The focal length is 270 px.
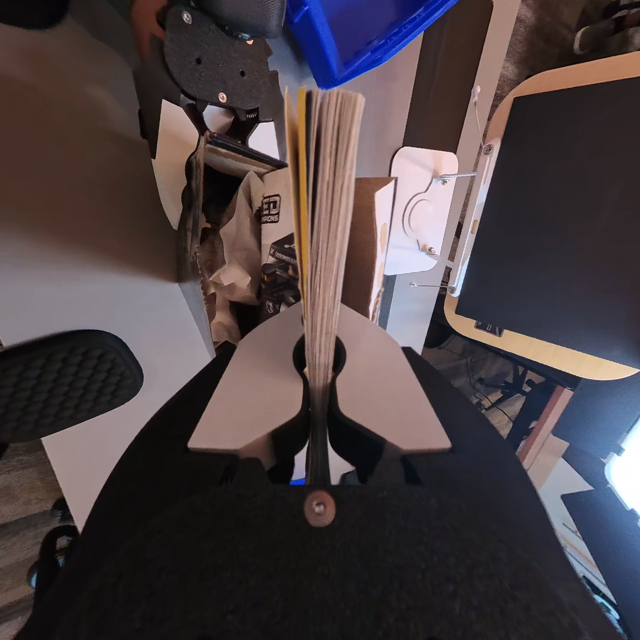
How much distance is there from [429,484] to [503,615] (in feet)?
0.07

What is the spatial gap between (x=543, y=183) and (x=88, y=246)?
0.56 meters

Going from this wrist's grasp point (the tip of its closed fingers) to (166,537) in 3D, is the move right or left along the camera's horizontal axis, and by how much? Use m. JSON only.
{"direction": "left", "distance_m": 0.026}

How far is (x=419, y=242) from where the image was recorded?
558 millimetres

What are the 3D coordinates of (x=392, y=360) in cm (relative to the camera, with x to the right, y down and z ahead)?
(2.4, 1.3, 9.0)

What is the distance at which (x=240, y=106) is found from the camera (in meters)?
0.21

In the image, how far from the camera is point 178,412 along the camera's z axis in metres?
0.07

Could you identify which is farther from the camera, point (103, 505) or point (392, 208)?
point (392, 208)

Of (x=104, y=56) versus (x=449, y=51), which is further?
(x=449, y=51)

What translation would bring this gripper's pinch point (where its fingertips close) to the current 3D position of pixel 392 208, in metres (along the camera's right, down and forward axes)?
(0.041, -0.055, 0.009)

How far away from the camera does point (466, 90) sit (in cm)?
47.7

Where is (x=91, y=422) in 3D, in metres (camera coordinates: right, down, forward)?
(-0.341, 0.152, 0.400)

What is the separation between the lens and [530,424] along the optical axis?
5.191ft

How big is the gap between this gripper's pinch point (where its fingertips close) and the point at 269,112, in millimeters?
185

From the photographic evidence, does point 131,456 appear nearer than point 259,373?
Yes

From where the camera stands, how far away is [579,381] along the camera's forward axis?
17.16 inches

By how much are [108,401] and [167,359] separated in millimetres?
91

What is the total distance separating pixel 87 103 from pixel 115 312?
232 millimetres

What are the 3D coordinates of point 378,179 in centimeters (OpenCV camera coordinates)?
(2.7, -6.4, 12.2)

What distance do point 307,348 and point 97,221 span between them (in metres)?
0.37

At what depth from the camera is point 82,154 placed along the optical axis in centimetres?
29.1

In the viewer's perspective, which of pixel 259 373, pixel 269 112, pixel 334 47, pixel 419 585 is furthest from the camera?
pixel 334 47

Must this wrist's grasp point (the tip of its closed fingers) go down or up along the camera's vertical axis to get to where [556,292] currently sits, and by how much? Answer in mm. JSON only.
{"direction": "up", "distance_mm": 27}

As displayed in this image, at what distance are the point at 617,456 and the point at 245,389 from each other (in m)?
0.61

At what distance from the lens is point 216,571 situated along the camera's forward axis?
42mm

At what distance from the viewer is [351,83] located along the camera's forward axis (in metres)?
0.39

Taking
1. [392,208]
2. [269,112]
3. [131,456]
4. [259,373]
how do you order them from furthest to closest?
[269,112] → [392,208] → [259,373] → [131,456]
